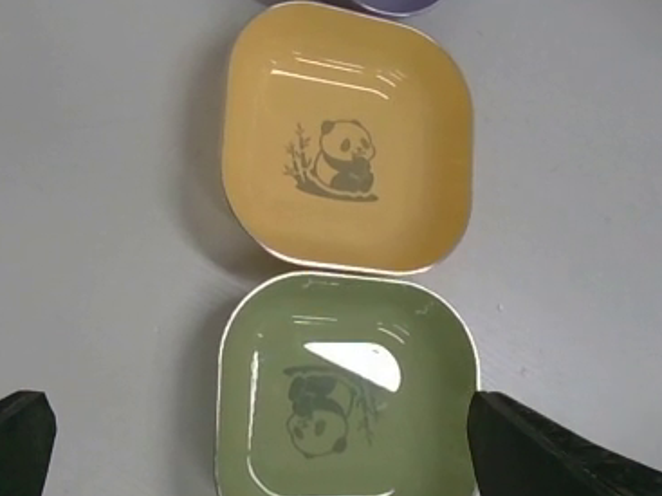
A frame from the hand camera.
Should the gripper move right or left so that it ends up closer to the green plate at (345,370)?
Right
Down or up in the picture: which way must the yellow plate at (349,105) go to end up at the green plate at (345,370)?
Down
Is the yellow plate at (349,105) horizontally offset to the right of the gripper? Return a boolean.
True
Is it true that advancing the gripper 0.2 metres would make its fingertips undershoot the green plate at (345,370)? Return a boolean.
False
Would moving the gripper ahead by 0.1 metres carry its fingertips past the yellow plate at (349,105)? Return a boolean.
False
